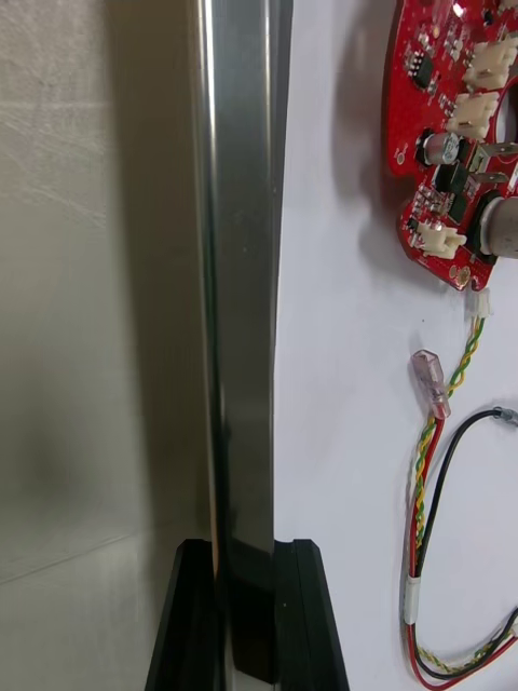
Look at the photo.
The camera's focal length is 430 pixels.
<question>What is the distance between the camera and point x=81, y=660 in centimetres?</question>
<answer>10.2</answer>
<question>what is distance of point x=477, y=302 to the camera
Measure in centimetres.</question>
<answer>14.3</answer>
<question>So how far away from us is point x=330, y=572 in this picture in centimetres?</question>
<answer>14.3</answer>
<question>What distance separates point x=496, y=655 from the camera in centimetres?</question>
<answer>21.1</answer>
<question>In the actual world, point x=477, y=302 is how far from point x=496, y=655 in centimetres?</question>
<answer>18.9</answer>
